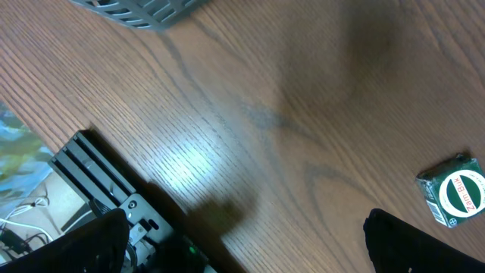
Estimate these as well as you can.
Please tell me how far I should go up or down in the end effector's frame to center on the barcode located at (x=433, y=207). 13.6 cm down.
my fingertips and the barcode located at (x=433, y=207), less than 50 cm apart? Yep.
